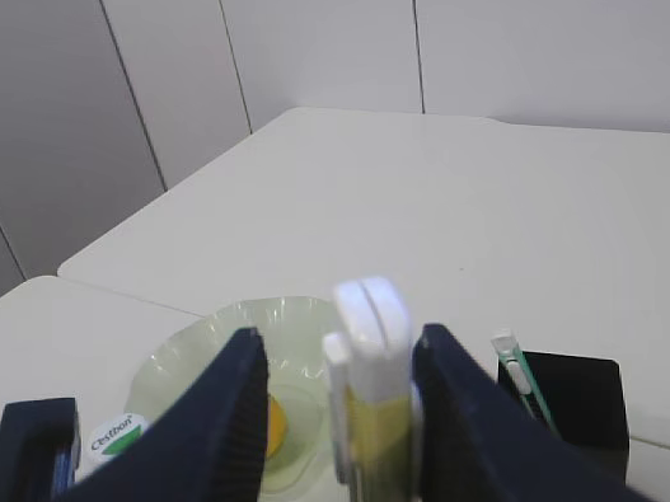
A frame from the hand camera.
### Tell me how far into the scene point column 153, row 165 sits, measured from the camera. I need it in cm. Tell me briefly.
Around 162.6 cm.

### Say the depth of point column 153, row 305. I need it in cm. Tell me briefly.
Roughly 74.1 cm from the viewpoint.

### Along the viewing direction, how far away is the green-and-white knife near column 511, row 364 in cm? Tell me briefly.
That's 42.5 cm.

### Compute the depth of point column 637, row 428 in camera coordinates. I need it in cm. Tell me briefly.
Close to 49.0 cm.

### How far does the camera sit from point column 623, row 174 in cm? Tell me briefly.
Looks like 81.2 cm.

